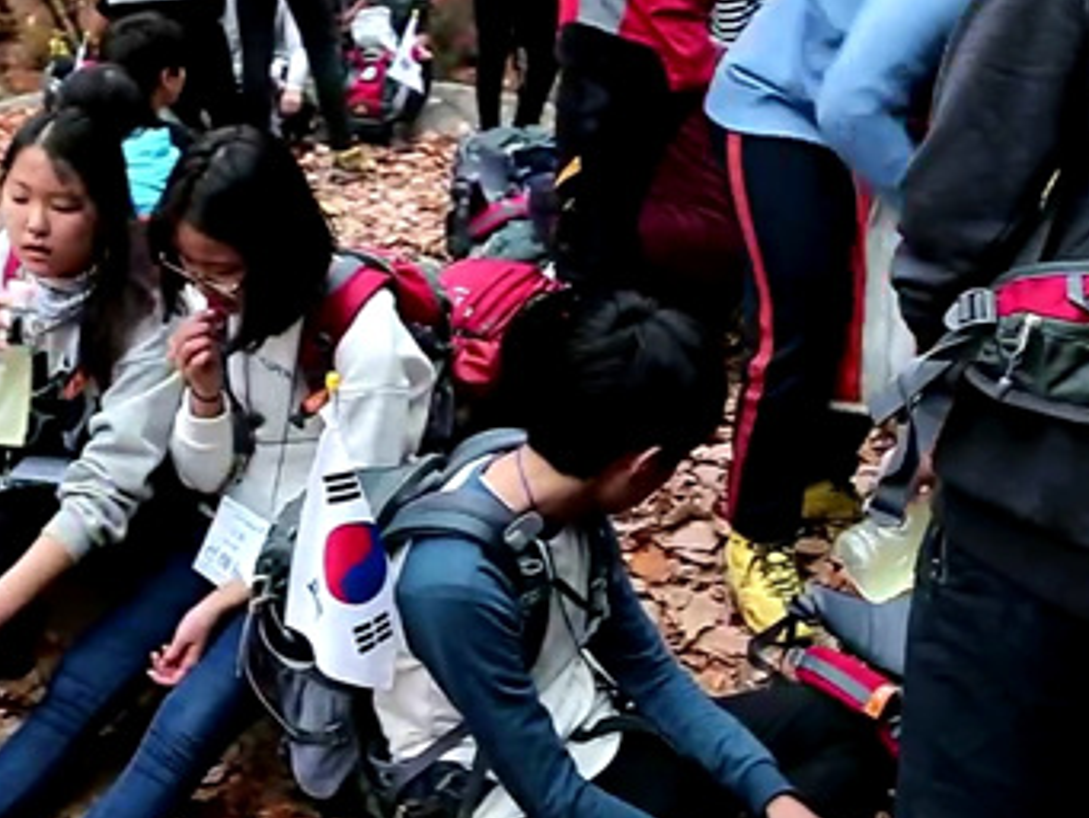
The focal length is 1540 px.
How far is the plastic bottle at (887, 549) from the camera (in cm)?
272.7
